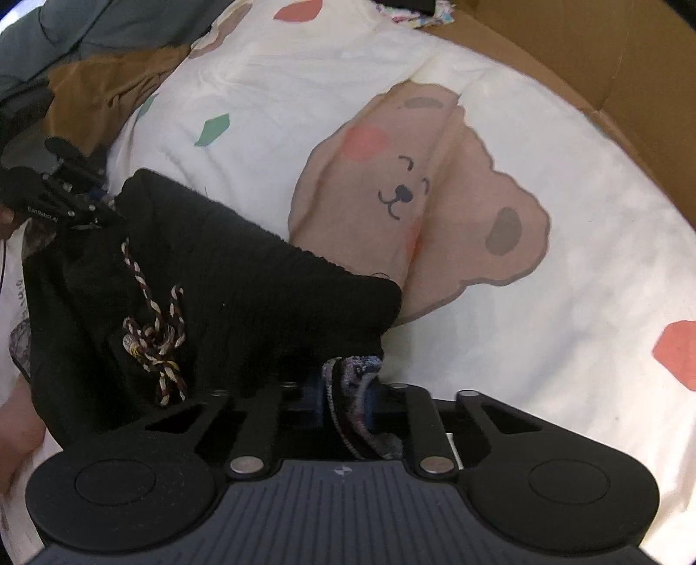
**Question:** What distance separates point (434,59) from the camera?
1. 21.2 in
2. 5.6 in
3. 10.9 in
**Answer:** 3. 10.9 in

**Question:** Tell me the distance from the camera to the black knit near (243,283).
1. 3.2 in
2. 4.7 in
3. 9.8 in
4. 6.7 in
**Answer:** 4. 6.7 in

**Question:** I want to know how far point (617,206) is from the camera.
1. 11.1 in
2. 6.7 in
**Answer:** 2. 6.7 in

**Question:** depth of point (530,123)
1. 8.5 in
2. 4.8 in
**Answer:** 1. 8.5 in

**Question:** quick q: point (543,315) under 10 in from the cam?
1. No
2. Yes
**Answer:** 2. Yes

